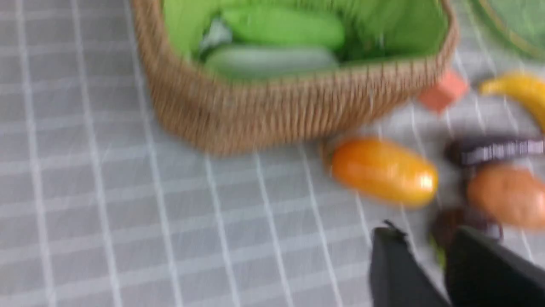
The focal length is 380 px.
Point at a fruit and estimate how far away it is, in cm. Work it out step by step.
Location: (375, 166)
Edges: (335, 149), (435, 191)
Size in the image = √((435 − 335)² + (191 − 149)²) = 108 px
Physical size ≈ 10.1 cm
Depth = focal length × physical size ÷ size in the image = 380 × 10.1 ÷ 108 = 35.5 cm
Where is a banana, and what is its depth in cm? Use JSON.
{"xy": [519, 85], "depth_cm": 47.6}
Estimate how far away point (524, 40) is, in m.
0.535
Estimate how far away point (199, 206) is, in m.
0.366
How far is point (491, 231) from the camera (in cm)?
36.1
